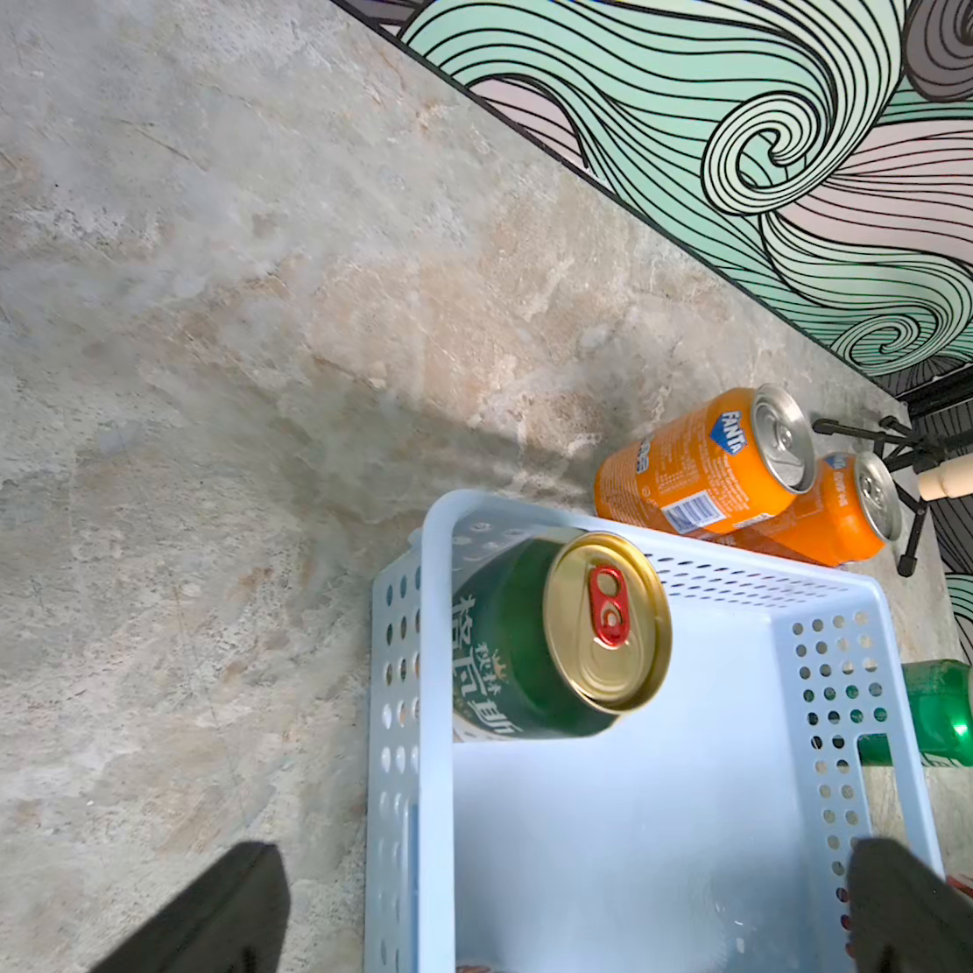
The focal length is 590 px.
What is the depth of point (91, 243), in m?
0.224
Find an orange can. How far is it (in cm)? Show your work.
Pixel: (724, 465)
Edge pixels: (677, 419), (736, 528)
Size in pixels = √((736 - 677)² + (528 - 419)²) = 124 px
Physical size ≈ 6.1 cm
Depth = focal length × physical size / size in pixels = 590 × 6.1 / 124 = 29.0 cm
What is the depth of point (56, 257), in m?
0.215
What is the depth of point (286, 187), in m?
0.283
